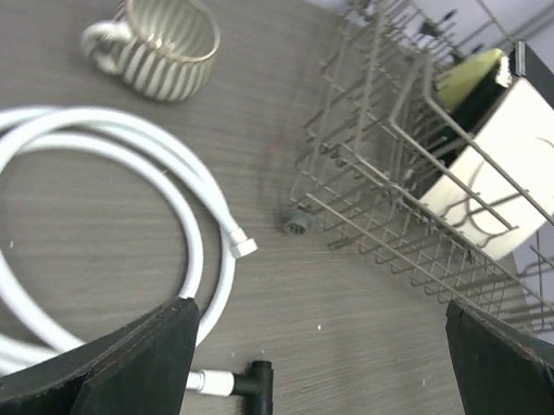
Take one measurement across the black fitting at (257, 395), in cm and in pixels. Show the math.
Physical size ~ 3.1 cm
Edges: (239, 395), (272, 395)
Apparent size = 272 - 239 = 33 px
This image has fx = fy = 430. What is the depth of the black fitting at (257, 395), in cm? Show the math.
Depth = focal length * physical size / apparent size = 430 * 3.1 / 33 = 40.4 cm
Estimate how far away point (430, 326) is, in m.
0.63
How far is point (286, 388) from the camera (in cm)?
45.0
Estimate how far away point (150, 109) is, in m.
0.44
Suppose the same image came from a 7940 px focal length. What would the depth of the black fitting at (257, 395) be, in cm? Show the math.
Depth = focal length * physical size / apparent size = 7940 * 3.1 / 33 = 745.9 cm
